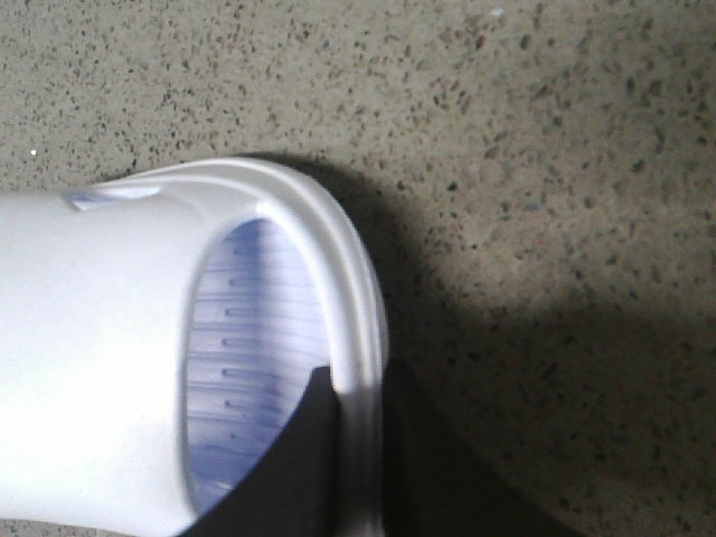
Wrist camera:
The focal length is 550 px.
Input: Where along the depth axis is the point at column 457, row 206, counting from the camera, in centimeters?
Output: 13.3 cm.
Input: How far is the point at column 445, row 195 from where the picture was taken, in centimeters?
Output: 13.4 cm.
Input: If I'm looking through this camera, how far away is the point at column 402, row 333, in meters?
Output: 0.139 m.
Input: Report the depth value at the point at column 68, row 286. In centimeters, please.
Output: 14.0 cm.
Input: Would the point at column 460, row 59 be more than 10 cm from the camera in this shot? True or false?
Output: True.
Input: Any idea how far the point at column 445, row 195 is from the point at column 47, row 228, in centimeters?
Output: 10.7 cm.
